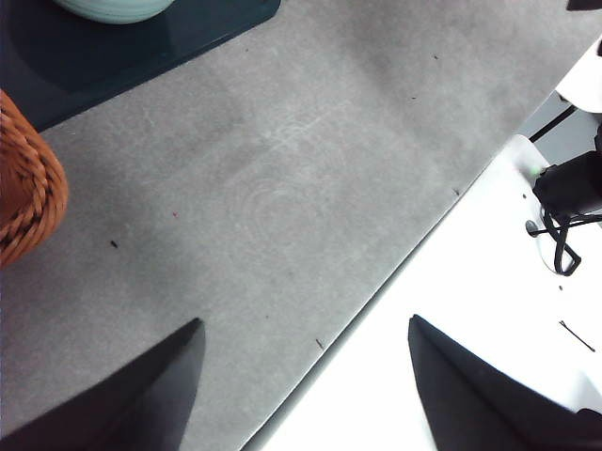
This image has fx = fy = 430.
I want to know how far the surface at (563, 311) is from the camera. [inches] 18.0 in.
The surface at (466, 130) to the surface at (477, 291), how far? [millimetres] 180 mm.
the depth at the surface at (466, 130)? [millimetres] 472 mm.
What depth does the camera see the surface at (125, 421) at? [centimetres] 7.9 cm.
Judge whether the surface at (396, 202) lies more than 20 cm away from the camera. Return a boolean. True
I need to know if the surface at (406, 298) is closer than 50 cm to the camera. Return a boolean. True
